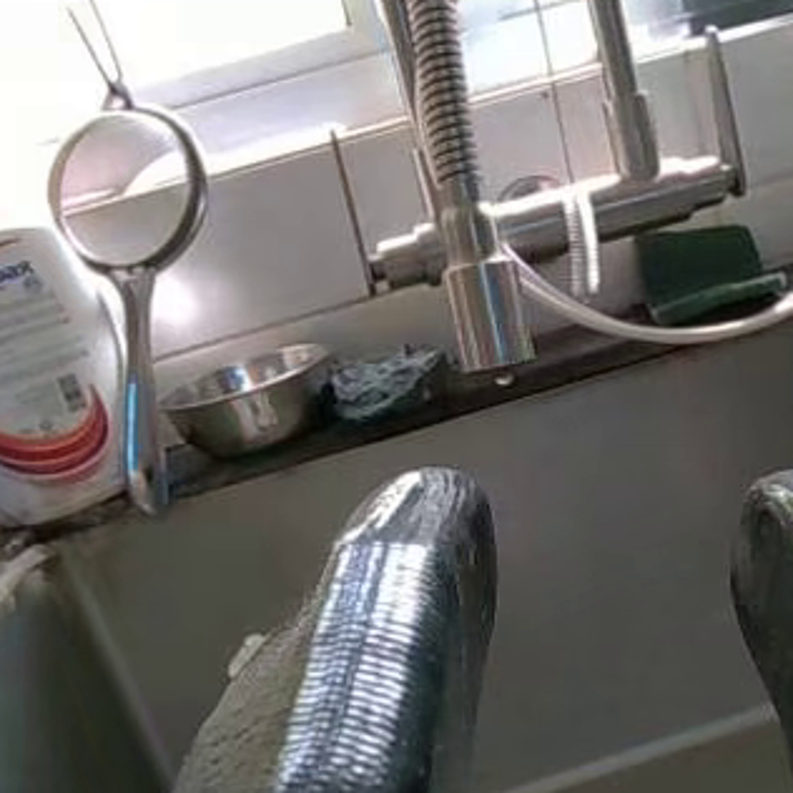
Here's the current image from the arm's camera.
[request] Is the small steel bowl located at [257, 405] wider than 9 centimeters in width? True or false?
[reply] False.
[request] Must the small steel bowl located at [257, 405] go left or right to be in the horizontal centre of the picture?
[reply] Right.
